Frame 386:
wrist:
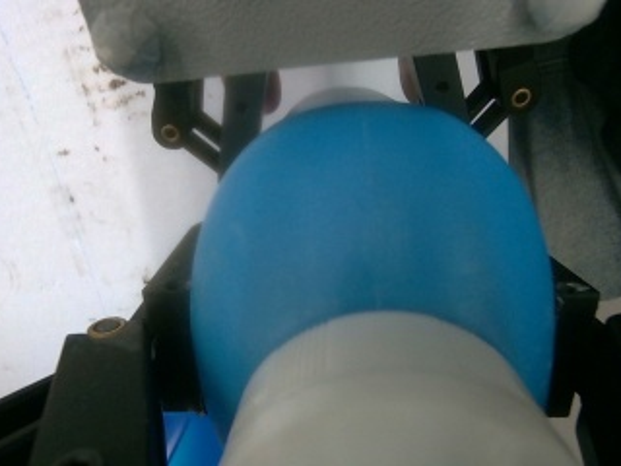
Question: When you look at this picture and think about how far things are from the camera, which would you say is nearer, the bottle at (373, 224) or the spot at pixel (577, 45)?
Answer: bottle at (373, 224)

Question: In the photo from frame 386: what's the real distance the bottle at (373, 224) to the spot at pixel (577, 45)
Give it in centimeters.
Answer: 36.3

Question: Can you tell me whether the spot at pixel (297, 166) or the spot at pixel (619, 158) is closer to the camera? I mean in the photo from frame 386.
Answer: spot at pixel (297, 166)

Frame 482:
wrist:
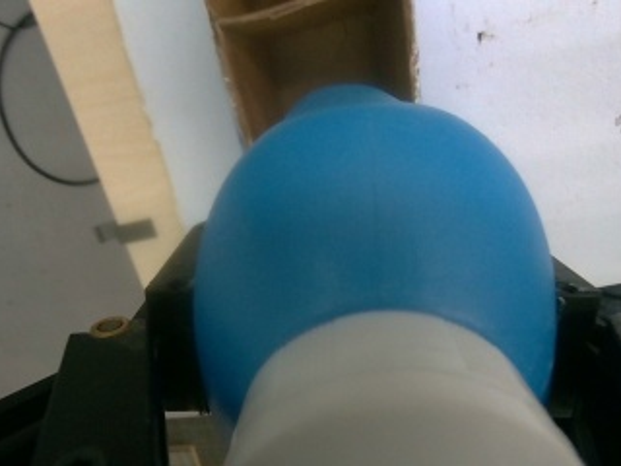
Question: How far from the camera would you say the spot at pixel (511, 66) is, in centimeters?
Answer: 35.7

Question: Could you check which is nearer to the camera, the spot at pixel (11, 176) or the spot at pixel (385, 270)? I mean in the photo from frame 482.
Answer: spot at pixel (385, 270)

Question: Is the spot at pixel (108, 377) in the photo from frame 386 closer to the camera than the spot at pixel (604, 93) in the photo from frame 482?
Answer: yes

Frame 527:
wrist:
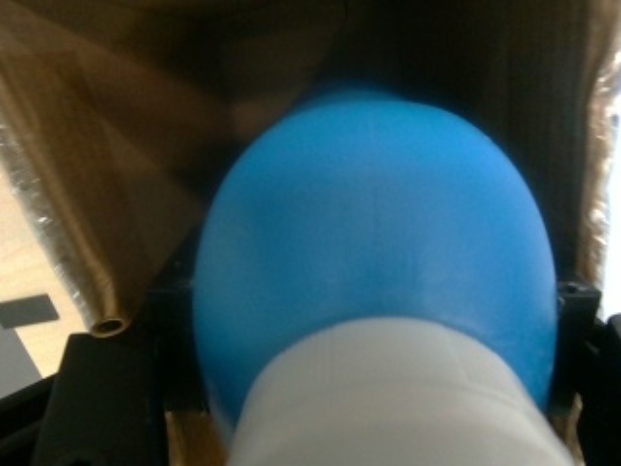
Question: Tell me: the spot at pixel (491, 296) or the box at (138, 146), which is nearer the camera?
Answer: spot at pixel (491, 296)

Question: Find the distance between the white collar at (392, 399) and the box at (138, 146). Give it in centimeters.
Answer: 7.3

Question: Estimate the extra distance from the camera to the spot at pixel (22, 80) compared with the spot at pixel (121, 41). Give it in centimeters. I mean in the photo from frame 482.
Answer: 64.3

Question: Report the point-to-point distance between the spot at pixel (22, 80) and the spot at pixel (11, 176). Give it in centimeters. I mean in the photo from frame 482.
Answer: 26.0

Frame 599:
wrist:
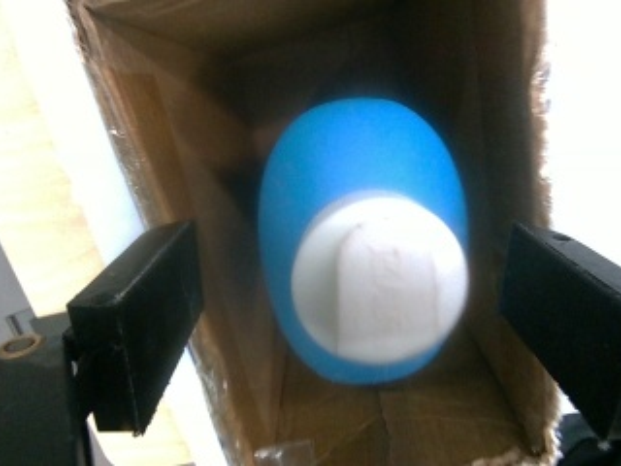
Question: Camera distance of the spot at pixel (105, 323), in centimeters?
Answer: 6.4

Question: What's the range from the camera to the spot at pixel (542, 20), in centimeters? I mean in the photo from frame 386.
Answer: 8.1

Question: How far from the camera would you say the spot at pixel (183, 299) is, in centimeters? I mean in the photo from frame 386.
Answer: 7.7

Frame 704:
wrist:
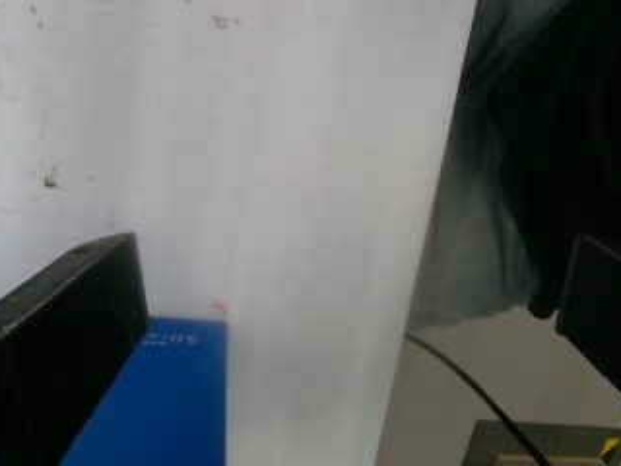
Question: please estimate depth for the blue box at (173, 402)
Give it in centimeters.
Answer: 21.2

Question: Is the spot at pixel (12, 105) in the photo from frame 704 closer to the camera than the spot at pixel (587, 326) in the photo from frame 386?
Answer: no

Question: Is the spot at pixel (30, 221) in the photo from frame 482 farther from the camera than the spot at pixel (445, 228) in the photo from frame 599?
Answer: yes

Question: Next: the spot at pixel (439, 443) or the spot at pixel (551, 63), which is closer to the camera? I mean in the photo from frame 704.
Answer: spot at pixel (551, 63)

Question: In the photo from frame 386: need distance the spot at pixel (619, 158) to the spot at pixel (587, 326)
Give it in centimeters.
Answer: 33.9

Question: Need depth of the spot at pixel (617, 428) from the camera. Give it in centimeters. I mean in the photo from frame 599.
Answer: 6.8

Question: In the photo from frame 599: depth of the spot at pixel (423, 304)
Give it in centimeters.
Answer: 7.5

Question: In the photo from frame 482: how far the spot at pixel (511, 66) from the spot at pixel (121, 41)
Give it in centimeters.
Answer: 34.5

